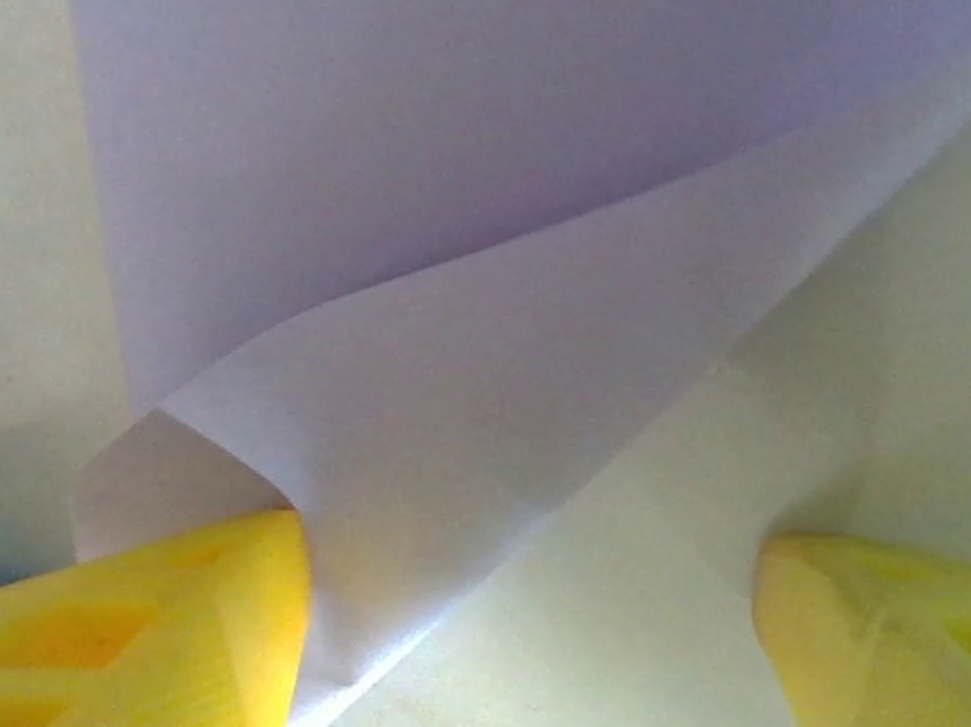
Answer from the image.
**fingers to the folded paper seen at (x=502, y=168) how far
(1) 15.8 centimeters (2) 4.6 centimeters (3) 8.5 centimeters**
2

